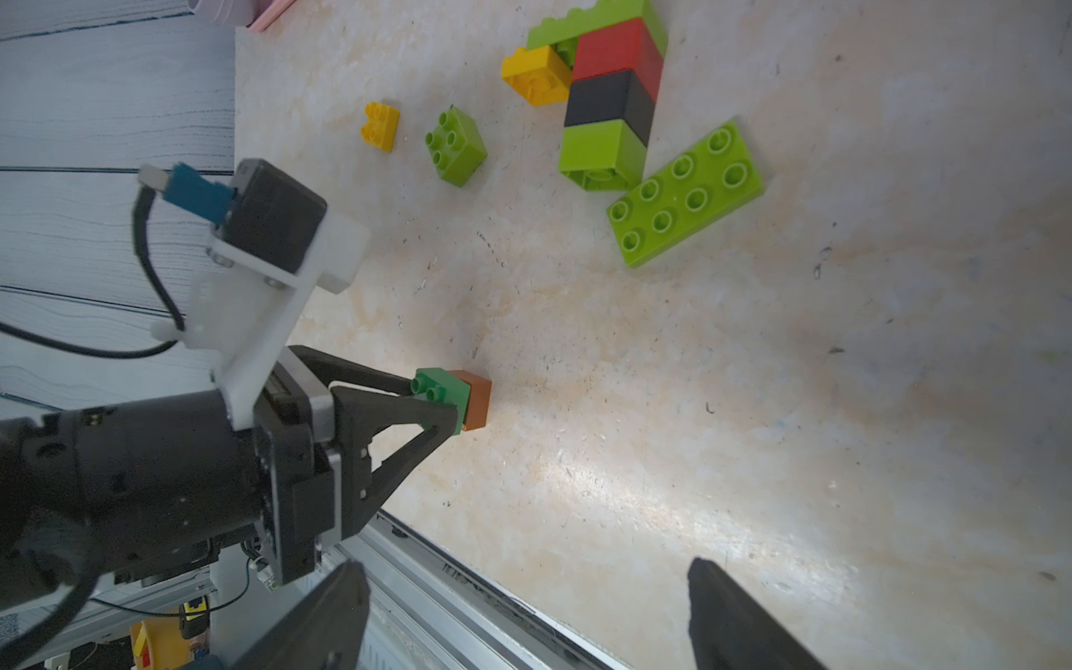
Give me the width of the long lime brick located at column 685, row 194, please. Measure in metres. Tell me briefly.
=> Best guess: 0.033 m.
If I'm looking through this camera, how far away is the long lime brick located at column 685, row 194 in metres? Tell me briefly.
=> Roughly 0.169 m.
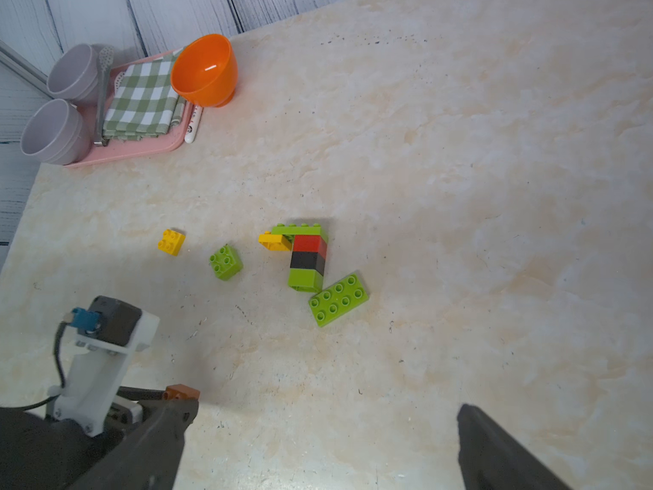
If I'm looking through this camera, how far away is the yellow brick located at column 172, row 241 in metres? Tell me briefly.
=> Roughly 0.420 m.
